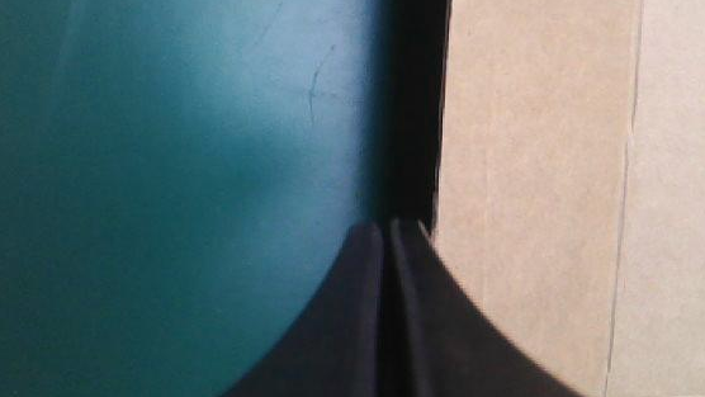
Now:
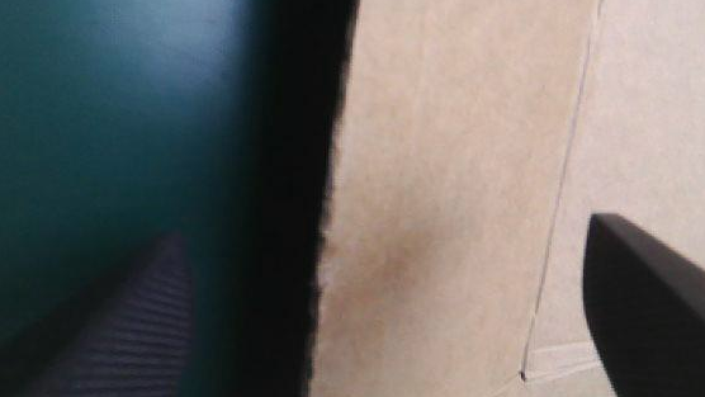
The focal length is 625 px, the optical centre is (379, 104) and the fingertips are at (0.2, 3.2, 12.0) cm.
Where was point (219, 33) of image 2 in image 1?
[352, 167]
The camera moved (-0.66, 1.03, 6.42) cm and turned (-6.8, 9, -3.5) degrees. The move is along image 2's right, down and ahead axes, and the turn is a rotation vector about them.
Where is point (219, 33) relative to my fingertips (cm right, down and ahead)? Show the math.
Match in image 1: (352, 167)
Lens distortion: small
Corrected for the turn = (352, 167) rotated by (6.8, -9, 3.5) degrees = (251, 88)
Disparity in y = 88 - 33 = 55 px
Pixels from centre = 88 - 104 = -16 px
Depth = (focal length * move down - pixels from centre * move ahead) / disparity = (625 * 1.03 - (-16) * 6.42) / 55 = (643.75 - (-102.72)) / 55 = 746.47 / 55 = 13.6 cm
Right of the camera = (x - centre x) * depth / focal length = (219 - 379) * 13.6 / 625 = -3.5 cm
Down from the camera = (y - centre y) * depth / focal length = (33 - 104) * 13.6 / 625 = -1.5 cm
From the fingertips = (right, down, depth) - fingertips = (-3.5, -1.5, 13.6) - (0.2, 3.2, 12.0) = (-3.7, -4.7, 1.6) cm
Between the fingers? no
